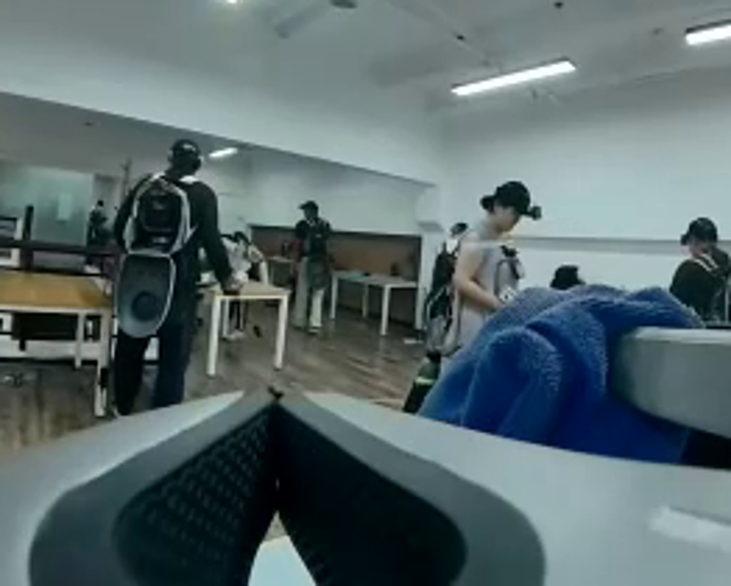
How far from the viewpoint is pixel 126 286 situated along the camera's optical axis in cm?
217.2

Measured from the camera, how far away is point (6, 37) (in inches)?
83.88

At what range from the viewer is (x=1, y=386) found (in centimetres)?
225.3

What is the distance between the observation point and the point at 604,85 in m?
3.998

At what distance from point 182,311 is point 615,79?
4648 millimetres

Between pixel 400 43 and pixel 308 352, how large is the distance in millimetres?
3548

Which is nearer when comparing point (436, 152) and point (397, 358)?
point (397, 358)

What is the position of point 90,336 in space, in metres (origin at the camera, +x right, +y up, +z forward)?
(-2.454, -0.503, 3.388)

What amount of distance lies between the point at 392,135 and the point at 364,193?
1.152 m

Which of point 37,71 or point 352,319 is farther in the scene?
point 352,319

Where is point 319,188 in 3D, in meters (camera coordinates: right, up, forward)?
(-0.684, 1.594, 6.300)

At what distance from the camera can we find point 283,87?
4.039m

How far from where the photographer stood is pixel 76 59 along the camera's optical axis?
2572mm

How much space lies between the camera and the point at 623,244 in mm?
4528

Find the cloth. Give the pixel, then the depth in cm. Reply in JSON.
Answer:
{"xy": [542, 369], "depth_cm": 13.4}

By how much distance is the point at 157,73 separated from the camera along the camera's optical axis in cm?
309.0

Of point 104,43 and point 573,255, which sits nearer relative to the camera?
point 104,43

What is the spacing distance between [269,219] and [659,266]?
5339 mm
